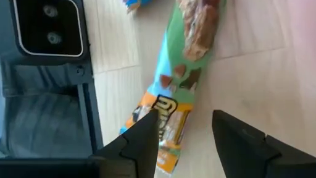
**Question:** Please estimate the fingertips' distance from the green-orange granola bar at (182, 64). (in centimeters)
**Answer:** That's about 2.9 cm.

